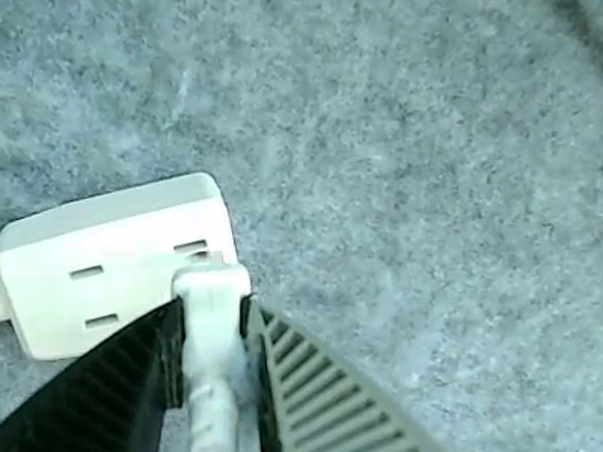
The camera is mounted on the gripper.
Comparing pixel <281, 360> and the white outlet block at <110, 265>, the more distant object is the white outlet block at <110, 265>.
